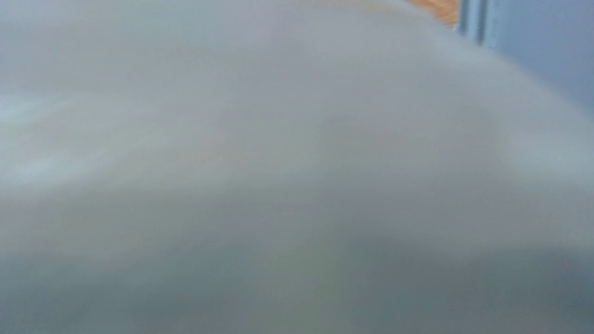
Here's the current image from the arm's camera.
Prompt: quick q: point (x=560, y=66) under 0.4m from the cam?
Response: Yes

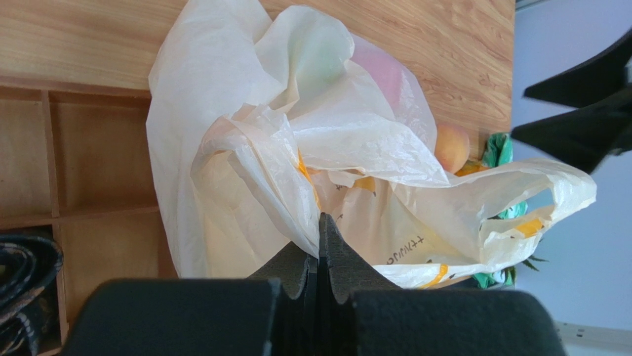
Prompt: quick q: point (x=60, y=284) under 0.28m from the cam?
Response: Yes

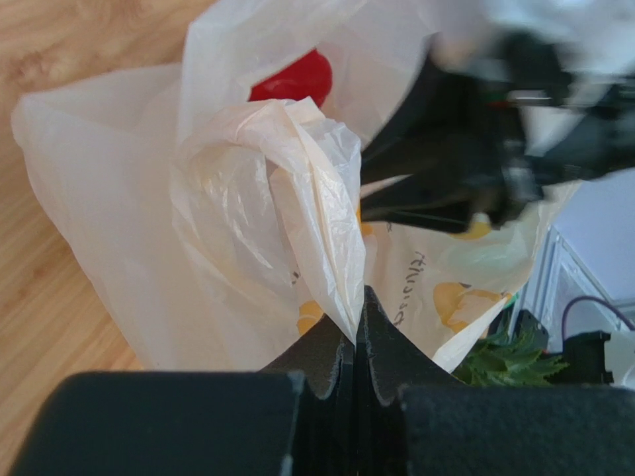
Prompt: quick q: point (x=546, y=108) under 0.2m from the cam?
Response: Yes

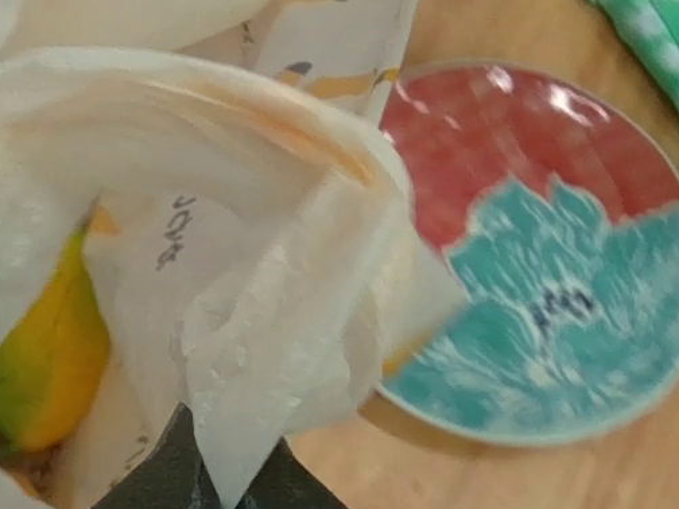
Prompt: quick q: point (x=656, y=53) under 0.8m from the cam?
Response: Yes

